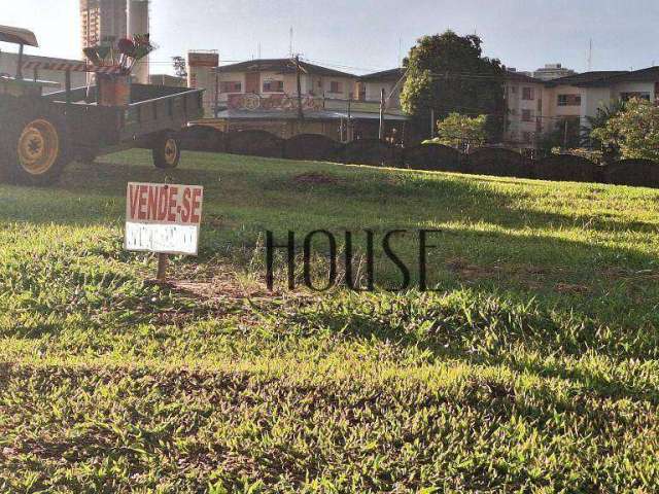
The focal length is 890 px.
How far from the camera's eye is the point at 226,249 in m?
8.88

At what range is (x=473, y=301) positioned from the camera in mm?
6824

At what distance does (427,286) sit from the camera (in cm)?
746

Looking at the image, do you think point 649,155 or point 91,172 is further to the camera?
point 649,155

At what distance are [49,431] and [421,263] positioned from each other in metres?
3.83

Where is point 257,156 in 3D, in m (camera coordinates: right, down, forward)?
(-2.08, -2.62, 25.83)

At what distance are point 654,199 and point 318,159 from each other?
13.2 m

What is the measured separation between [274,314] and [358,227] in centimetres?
428

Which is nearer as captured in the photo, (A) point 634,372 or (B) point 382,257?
(A) point 634,372

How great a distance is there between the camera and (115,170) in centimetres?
1725

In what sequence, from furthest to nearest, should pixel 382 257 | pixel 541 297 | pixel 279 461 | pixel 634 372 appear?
pixel 382 257 → pixel 541 297 → pixel 634 372 → pixel 279 461

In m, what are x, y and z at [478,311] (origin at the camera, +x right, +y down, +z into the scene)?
(1.12, 0.48, 6.68)

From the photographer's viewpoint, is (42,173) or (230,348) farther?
(42,173)

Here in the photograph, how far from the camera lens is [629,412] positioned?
5059mm

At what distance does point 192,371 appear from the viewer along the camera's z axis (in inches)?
218

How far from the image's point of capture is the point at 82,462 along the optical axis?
4473mm

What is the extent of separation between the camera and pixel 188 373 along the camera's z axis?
18.1ft

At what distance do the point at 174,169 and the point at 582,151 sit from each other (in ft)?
109

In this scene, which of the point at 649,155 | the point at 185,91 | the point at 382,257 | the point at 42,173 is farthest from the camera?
the point at 649,155

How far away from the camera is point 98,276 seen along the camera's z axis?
763 centimetres

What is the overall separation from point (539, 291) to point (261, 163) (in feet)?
48.0

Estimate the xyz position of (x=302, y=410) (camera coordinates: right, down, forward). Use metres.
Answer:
(-0.15, 0.92, 4.99)

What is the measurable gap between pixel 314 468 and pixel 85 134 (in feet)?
37.6
